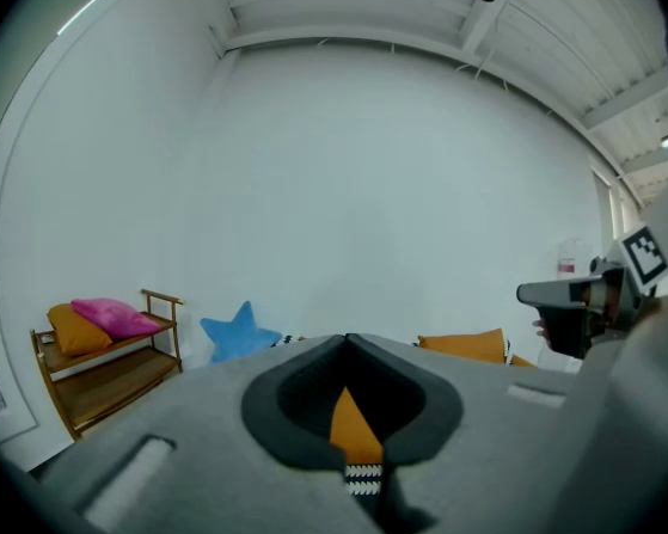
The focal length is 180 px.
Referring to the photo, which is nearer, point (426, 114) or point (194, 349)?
point (426, 114)

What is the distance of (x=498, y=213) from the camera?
0.839 m

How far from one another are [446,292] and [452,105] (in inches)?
49.94

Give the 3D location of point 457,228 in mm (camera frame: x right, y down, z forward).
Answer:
(684, -204, 859)

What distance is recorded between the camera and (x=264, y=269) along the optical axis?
0.911 m

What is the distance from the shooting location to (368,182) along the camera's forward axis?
866 millimetres

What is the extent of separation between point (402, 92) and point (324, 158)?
0.742 m

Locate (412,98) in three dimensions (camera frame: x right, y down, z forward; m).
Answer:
(0.501, -1.093, 0.818)

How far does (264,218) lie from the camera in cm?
89.6

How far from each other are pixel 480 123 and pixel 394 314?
4.748 feet

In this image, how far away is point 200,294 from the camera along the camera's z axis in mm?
933

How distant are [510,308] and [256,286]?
1564 mm

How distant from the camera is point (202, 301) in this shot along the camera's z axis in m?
0.935

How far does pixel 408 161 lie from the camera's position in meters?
0.850

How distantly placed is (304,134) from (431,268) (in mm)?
1031

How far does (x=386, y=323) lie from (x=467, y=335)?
17.42 inches

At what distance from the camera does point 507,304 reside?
0.866 m

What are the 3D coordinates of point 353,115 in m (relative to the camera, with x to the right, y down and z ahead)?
(0.100, -0.889, 0.844)

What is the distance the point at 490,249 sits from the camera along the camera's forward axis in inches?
33.66
